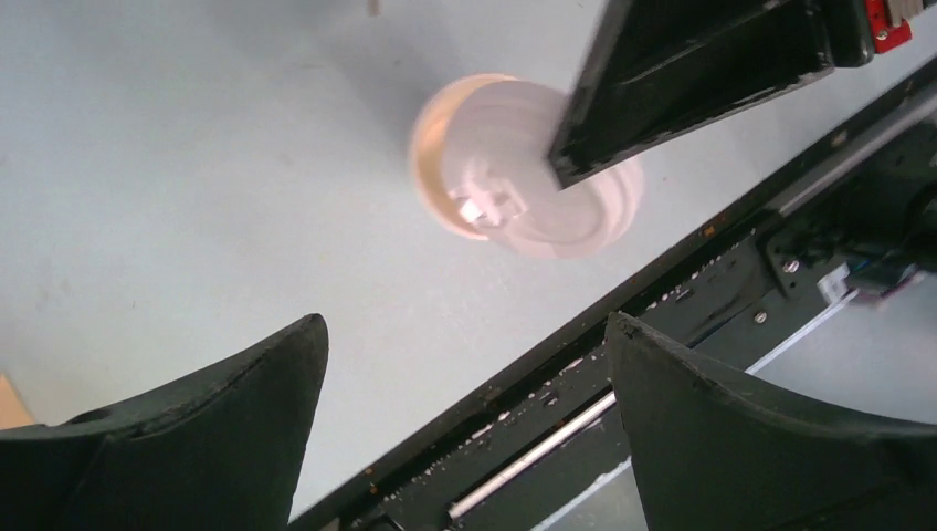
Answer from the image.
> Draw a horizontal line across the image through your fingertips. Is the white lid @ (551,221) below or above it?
above
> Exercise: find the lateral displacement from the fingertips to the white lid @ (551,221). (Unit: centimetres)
3.6 centimeters right
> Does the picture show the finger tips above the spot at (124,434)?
yes
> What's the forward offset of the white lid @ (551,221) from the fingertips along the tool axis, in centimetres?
roughly 6.0 centimeters
